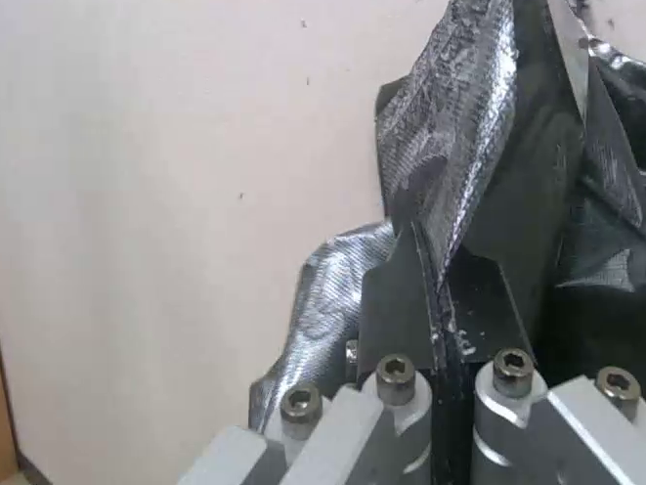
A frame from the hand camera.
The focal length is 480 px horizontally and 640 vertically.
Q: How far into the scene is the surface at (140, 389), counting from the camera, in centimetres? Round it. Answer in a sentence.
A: In this image, the depth of the surface at (140, 389) is roughly 84 centimetres.
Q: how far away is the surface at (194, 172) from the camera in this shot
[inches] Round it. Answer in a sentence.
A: In camera coordinates, the surface at (194, 172) has a depth of 25 inches.
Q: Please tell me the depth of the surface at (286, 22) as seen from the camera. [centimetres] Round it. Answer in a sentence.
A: The estimated depth of the surface at (286, 22) from the camera is 49 centimetres.
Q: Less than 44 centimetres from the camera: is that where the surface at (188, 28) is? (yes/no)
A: No.
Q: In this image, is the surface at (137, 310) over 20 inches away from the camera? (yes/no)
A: Yes.
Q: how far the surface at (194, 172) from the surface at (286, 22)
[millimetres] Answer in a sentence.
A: The distance separating the surface at (194, 172) and the surface at (286, 22) is roughly 220 millimetres.
